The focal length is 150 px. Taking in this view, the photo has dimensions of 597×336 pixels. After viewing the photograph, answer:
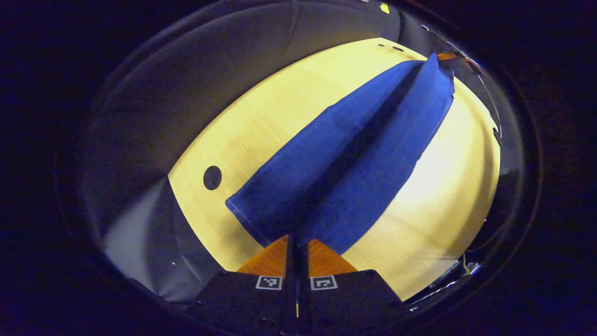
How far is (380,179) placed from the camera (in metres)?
0.158

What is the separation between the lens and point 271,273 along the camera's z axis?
0.065m

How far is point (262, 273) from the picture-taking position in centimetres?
6.5
